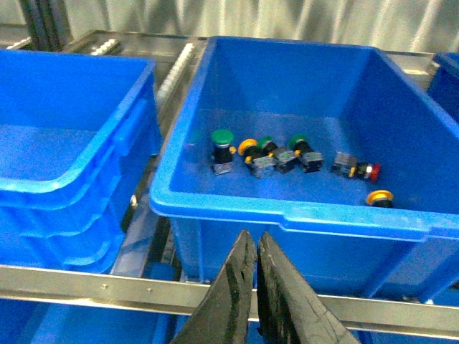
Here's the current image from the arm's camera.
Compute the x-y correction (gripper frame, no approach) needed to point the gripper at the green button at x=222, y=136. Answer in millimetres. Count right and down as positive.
[-21, 130]

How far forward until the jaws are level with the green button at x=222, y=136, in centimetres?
41.2

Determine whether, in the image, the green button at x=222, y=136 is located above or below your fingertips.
above

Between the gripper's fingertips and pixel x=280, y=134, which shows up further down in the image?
the gripper's fingertips

